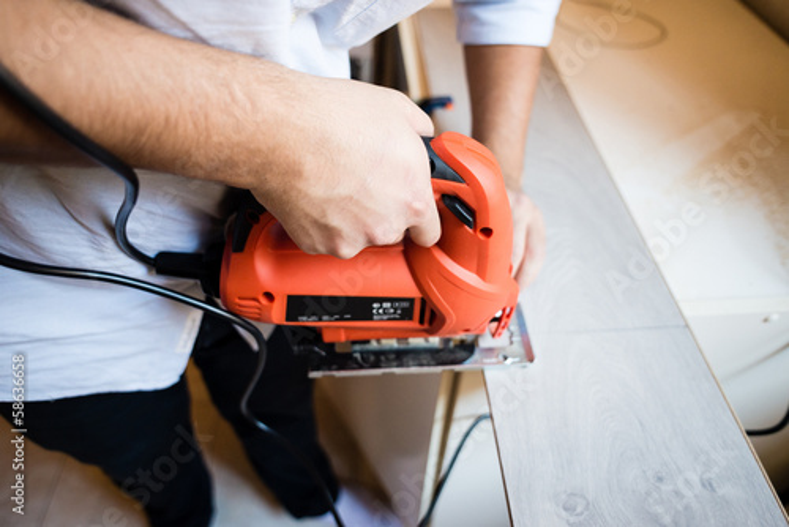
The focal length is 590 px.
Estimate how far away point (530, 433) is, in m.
0.43
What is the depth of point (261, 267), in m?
0.41
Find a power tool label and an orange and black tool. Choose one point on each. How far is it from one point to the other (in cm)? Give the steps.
Power tool label: pixel (347, 308), depth ≈ 43.5 cm
Orange and black tool: pixel (393, 269), depth ≈ 42.3 cm
Difference across the image ≈ 4.4 cm
Depth difference = 43.5 - 42.3 = 1.2 cm
Distance = sqrt(difference across the image^2 + depth difference^2) = sqrt(4.4^2 + 1.2^2) = 4.6 cm
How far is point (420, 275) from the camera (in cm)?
42.1
